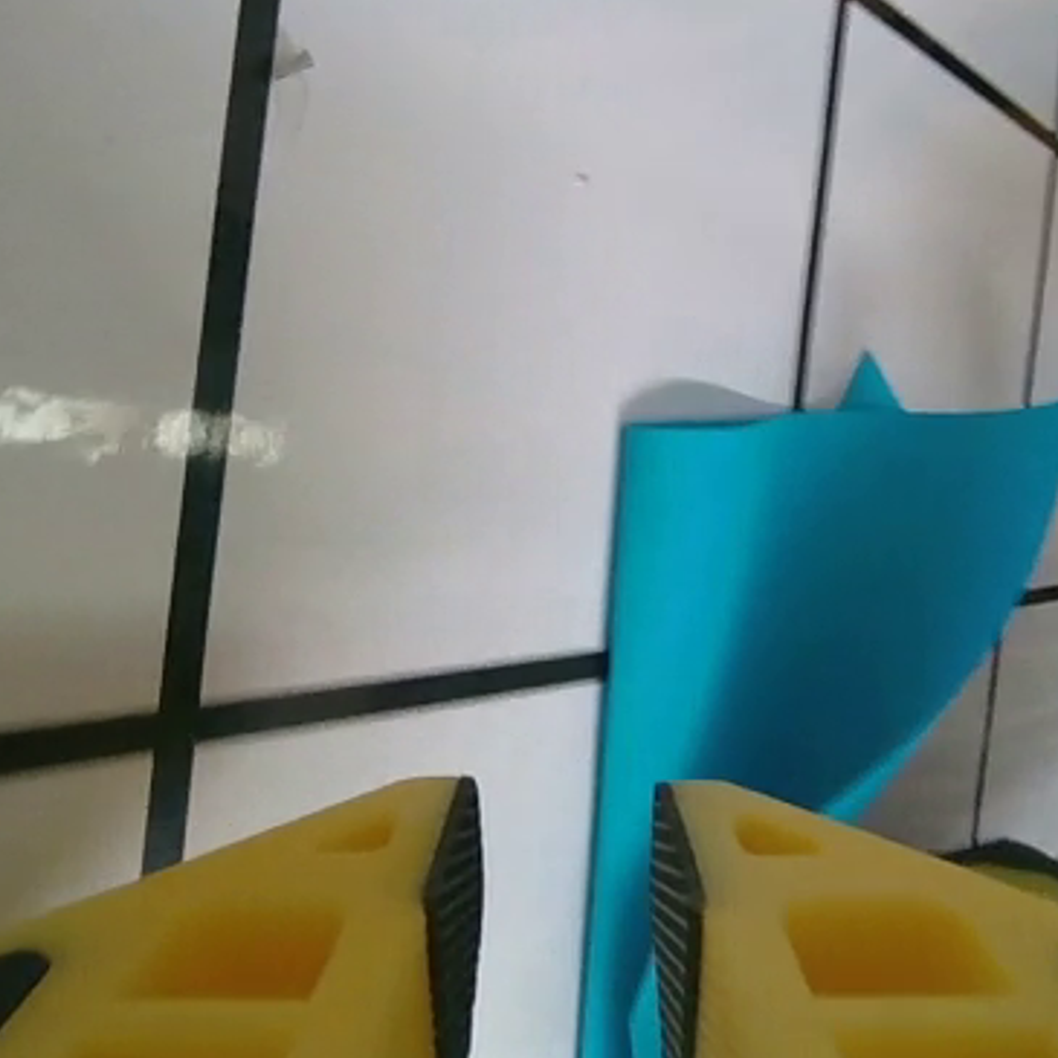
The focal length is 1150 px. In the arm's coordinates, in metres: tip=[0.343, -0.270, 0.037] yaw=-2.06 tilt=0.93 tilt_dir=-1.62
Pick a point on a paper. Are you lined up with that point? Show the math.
Paper: at (818, 613)
Spot straight below the gripper: (339, 743)
Gap right in the image ~ 0.090 m
Gap up in the image ~ -0.005 m, ignoring height (the point only appears above the landing spot because of the viewpoint)
Image right, in the arm's axes = (cos(yaw), sin(yaw)) = (cos(-2.06), sin(-2.06)) = (-0.470, -0.883)
Image up, in the arm's axes = (-sin(yaw), cos(yaw)) = (0.883, -0.470)
Move = gap right * image right + gap up * image up = 0.090 * (-0.470, -0.883) + (-0.005) * (0.883, -0.470) = (-0.047, -0.077) m
New position = tip + move = (0.343, -0.270) + (-0.047, -0.077) = (0.296, -0.347) m
Distance to move = sqrt((-0.047)**2 + (-0.077)**2) = 0.090 m
Lined up (within 0.02 m)? 0.090 >= 0.02, so no
